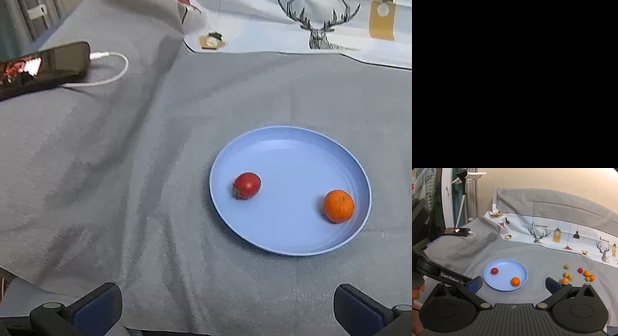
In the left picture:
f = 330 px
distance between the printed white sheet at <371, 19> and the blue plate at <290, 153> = 0.47 meters
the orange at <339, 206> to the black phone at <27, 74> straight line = 0.39 meters
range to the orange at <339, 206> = 0.35 meters
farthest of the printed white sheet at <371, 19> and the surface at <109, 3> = The printed white sheet at <371, 19>
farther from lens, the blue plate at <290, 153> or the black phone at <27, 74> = The blue plate
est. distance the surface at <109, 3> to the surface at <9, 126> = 0.27 meters
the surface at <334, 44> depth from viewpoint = 0.64 meters
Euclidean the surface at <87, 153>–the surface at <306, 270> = 0.27 meters
